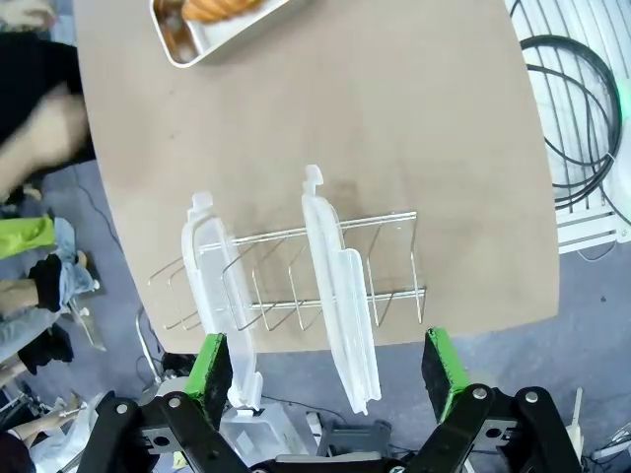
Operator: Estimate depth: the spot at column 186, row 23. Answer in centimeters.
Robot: Estimated at 37.8 centimeters.
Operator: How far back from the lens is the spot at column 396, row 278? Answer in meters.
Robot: About 0.394 meters from the camera.
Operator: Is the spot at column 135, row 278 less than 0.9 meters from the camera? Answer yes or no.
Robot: yes
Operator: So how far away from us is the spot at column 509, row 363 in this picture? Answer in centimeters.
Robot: It's roughly 122.6 centimeters from the lens.
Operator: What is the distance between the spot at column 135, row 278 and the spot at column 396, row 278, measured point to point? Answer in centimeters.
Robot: My estimate is 41.1 centimeters.
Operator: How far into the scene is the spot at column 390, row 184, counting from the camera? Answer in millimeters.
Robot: Estimated at 367 millimeters.
